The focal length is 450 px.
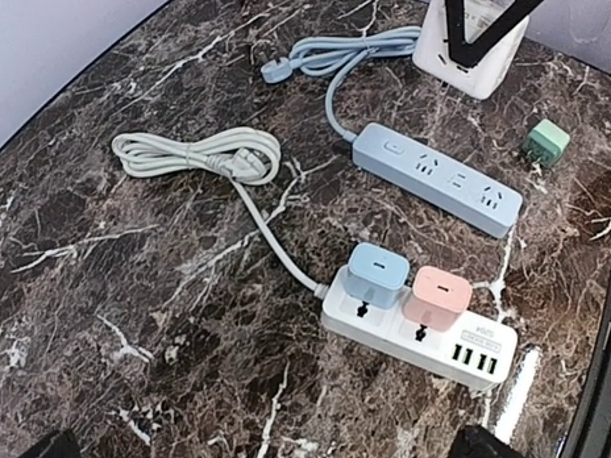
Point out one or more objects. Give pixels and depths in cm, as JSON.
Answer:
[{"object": "pink plug", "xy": [439, 295], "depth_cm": 30.6}, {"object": "blue plug", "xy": [374, 274], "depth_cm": 31.5}]

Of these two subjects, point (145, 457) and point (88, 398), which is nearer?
point (145, 457)

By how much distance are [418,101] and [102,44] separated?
0.47 meters

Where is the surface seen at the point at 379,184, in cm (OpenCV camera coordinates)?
(7.4, -4.4, 44.5)

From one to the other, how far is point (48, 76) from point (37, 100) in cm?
3.7

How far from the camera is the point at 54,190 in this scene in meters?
0.45

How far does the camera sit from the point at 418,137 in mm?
478

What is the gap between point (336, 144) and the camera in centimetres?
47.4

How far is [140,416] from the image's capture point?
330 millimetres

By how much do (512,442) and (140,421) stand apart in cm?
30.2

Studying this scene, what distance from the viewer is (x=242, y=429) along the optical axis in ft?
1.07

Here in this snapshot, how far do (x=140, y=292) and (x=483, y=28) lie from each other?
1.133 ft

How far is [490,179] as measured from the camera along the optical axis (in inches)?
16.16

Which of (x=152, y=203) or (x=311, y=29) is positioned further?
(x=311, y=29)

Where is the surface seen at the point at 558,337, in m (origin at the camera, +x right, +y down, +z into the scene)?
(0.229, 0.097, 0.355)

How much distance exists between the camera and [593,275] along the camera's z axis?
384 millimetres

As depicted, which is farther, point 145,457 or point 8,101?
point 8,101

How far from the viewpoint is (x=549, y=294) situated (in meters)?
0.38
